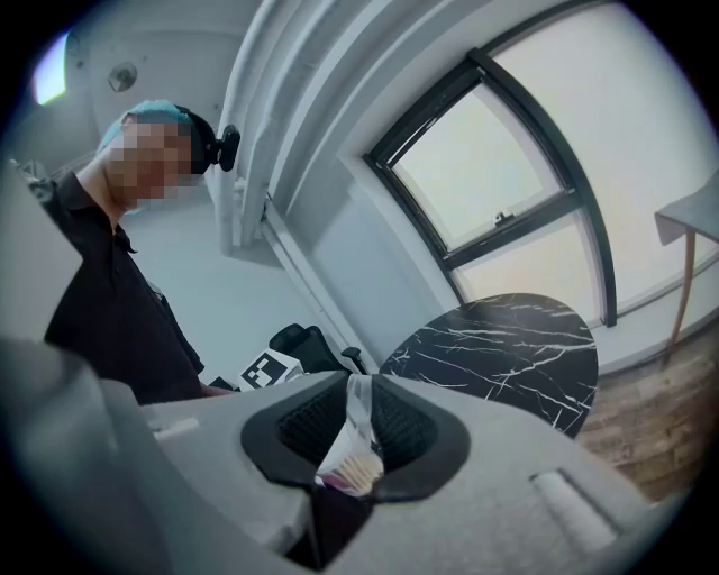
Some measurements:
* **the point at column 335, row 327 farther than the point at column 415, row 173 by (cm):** 32.2
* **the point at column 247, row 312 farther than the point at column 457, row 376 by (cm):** 80.8
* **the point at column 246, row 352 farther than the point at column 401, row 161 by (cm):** 24.6
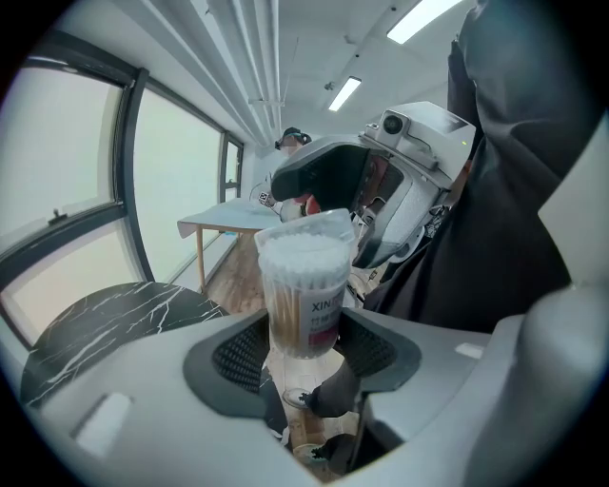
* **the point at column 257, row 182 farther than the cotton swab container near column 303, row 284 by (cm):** 322.7
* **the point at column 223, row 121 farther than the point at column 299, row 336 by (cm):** 129.6
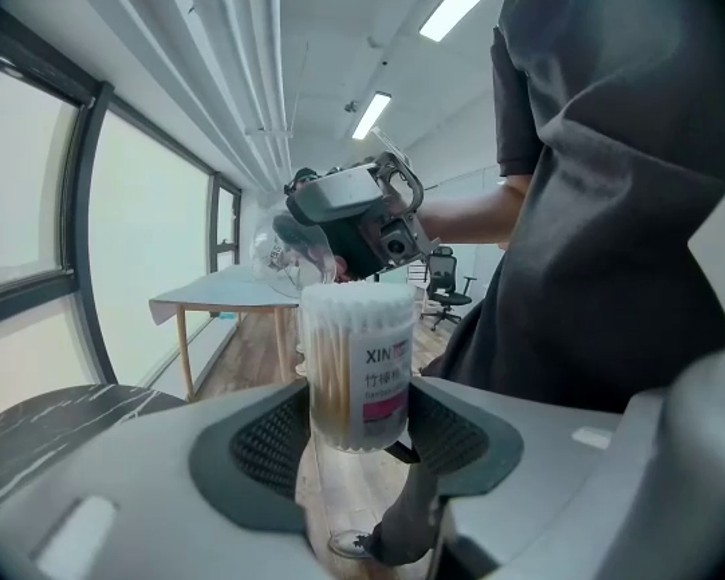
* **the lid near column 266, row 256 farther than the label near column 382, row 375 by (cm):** 5.0
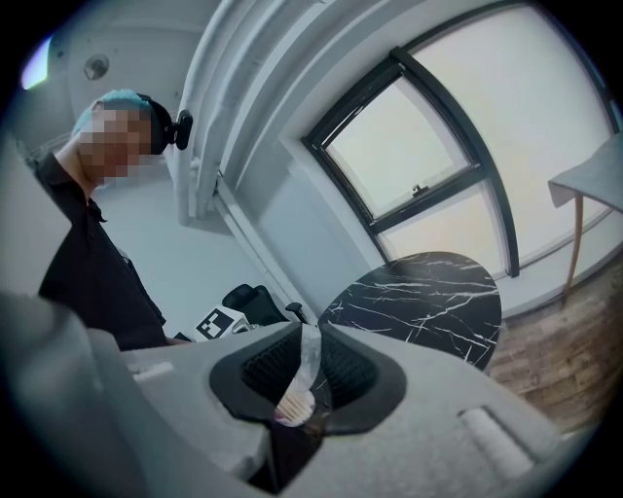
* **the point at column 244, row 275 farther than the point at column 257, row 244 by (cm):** 29.8
